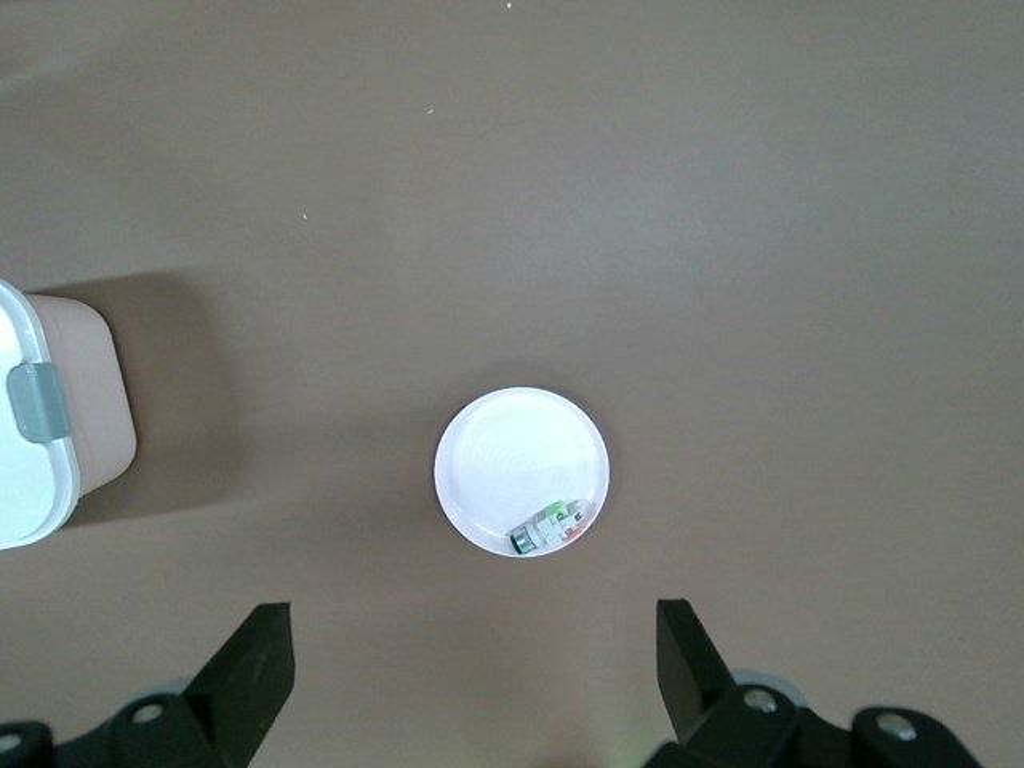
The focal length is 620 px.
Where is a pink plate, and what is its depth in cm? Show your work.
Position in the image: (488, 448)
Opposite edges: (460, 411), (582, 533)
Size in pixels = √((582 - 460)² + (533 - 411)²) = 173 px
Actual size ≈ 18.2 cm
Distance = focal length · actual size / size in pixels = 620 · 18.2 / 173 = 65.2 cm
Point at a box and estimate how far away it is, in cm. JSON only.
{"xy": [32, 432], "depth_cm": 50.7}
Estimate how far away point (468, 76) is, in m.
0.623
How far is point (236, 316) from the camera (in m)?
0.654
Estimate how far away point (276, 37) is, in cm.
62.0
